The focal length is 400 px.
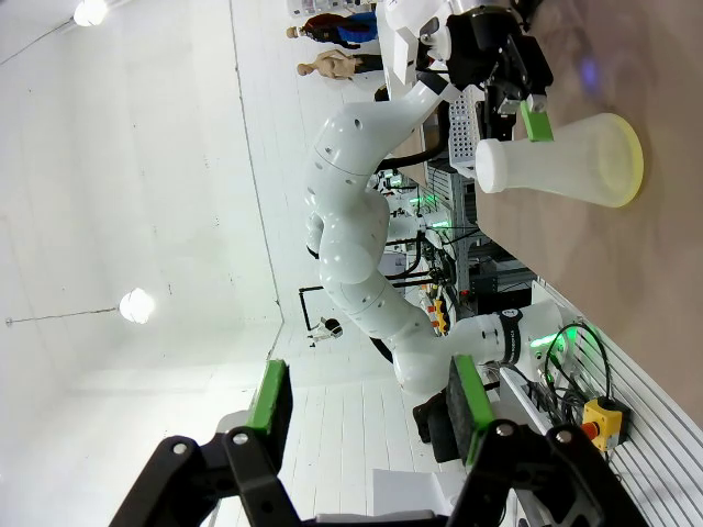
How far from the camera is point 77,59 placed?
3580 millimetres

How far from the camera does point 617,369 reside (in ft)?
1.971

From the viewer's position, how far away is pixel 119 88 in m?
3.820

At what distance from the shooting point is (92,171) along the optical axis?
411.3cm

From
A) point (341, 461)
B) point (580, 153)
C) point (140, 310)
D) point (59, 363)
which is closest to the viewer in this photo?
point (580, 153)

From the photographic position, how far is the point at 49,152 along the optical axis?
372.8 centimetres

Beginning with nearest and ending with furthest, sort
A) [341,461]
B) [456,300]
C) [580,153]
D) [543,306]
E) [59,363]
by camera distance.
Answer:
[580,153] < [543,306] < [456,300] < [341,461] < [59,363]

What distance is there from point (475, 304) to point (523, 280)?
0.416 metres

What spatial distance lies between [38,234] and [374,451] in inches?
173.51

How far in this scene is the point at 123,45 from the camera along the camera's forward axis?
364.8 cm

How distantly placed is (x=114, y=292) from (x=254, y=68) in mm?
3384

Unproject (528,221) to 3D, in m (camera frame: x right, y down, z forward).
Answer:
(0.309, -0.083, 0.652)

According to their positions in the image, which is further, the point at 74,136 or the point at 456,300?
the point at 74,136

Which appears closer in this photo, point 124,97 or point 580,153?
point 580,153

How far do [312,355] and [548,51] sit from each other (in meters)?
3.960

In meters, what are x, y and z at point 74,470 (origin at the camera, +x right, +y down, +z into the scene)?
(-2.352, 1.701, 2.430)

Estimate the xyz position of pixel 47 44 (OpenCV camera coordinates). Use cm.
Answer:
(-385.3, -282.0, 331.3)

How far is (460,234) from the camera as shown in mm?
1875

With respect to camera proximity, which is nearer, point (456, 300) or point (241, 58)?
point (456, 300)

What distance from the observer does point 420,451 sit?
8.799 ft

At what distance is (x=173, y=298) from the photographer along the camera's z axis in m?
4.827

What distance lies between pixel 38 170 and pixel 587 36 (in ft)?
17.413

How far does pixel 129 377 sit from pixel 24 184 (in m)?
2.604
